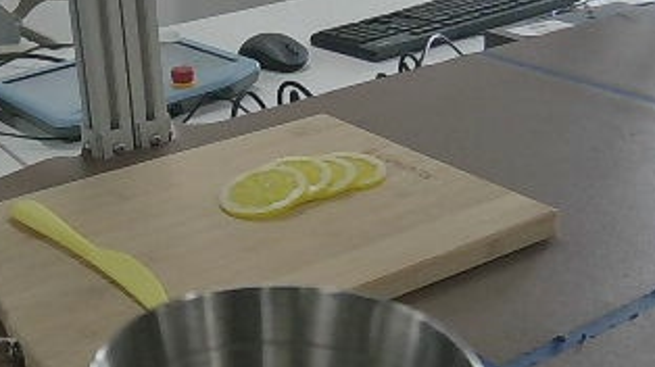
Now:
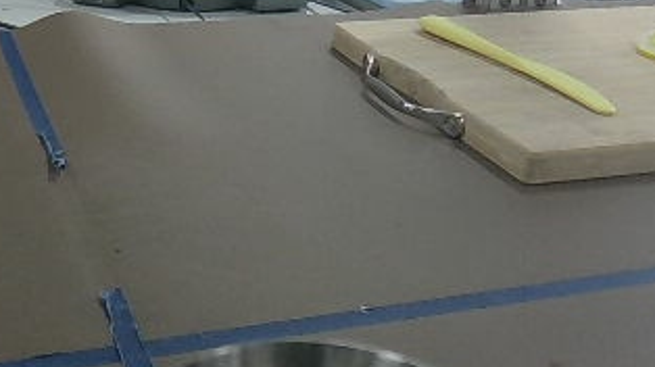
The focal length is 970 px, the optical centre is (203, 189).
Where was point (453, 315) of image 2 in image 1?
out of view
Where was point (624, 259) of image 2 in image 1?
out of view
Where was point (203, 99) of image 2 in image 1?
out of view
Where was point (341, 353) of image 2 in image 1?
out of view
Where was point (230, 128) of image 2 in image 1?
out of view
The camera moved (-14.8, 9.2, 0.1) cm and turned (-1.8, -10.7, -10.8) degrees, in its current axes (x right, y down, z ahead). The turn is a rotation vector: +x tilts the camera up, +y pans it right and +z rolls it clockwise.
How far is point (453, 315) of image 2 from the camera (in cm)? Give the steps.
Match in image 1: out of view, so can't triangulate
Estimated depth ≈ 35.9 cm
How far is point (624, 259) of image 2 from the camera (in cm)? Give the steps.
Match in image 1: out of view, so can't triangulate
Estimated depth ≈ 40.3 cm
